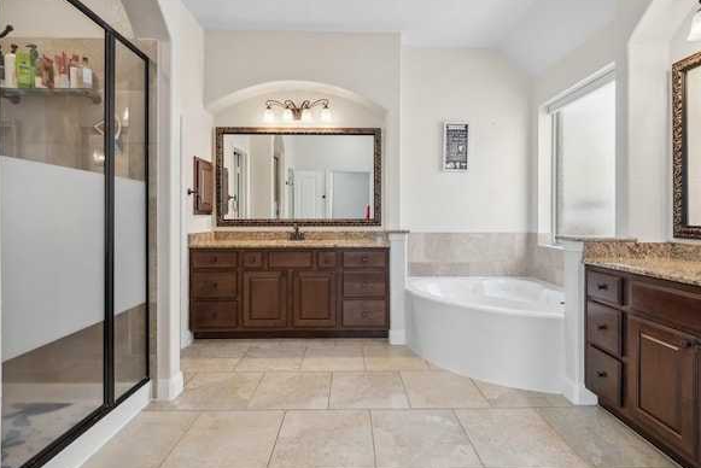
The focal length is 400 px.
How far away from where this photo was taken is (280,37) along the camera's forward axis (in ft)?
12.5

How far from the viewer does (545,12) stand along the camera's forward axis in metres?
3.24

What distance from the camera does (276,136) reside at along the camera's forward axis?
4159 mm

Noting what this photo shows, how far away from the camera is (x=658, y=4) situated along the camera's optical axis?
2243mm

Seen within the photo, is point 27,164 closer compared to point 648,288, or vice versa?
point 27,164

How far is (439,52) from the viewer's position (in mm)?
4114

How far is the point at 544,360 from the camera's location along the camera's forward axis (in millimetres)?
2599

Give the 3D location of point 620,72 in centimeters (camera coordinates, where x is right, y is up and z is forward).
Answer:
(169, 101, 252)

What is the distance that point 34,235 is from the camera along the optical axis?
5.23ft

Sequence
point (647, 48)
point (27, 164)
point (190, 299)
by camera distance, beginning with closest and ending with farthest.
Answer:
1. point (27, 164)
2. point (647, 48)
3. point (190, 299)

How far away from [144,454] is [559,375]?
2.38 metres

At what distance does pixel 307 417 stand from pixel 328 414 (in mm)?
124

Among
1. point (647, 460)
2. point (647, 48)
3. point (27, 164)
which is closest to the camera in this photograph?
point (27, 164)

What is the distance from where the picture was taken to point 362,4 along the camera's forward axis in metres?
3.31

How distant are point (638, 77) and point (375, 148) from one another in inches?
88.4

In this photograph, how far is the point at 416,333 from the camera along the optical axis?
3.37m

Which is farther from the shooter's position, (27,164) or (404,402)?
(404,402)

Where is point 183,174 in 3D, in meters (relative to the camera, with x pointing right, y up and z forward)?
(-1.37, 0.49, 3.35)

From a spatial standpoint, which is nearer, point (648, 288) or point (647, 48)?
point (648, 288)

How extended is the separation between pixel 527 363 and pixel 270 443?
169 centimetres

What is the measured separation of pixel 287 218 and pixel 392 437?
2558mm

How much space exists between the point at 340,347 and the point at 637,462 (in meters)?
2.15

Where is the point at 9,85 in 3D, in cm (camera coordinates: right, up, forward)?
(-139, 61, 165)
